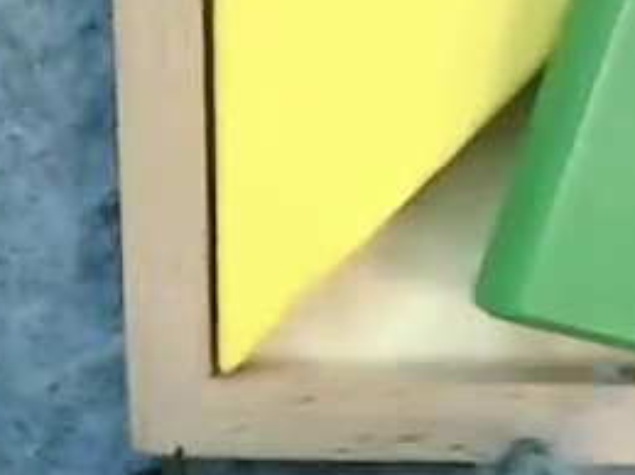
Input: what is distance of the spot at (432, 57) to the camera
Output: Somewhere near 4.6 in.
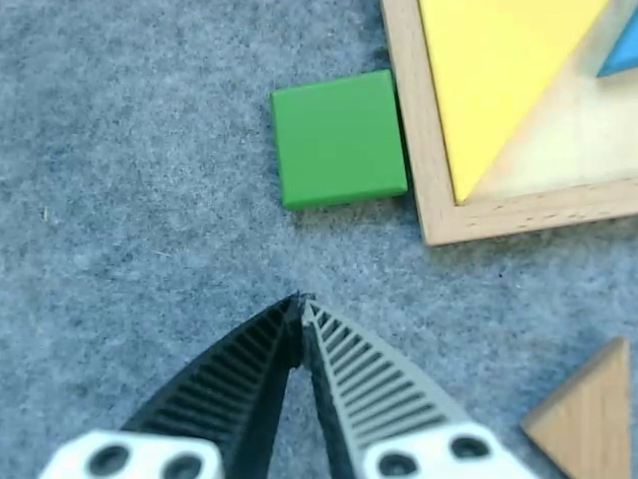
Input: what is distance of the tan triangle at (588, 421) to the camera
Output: Somewhere near 4.5 in.
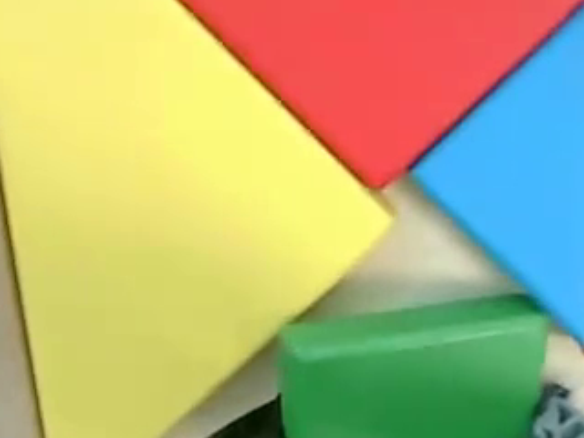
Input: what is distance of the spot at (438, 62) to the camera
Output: Somewhere near 3.7 in.
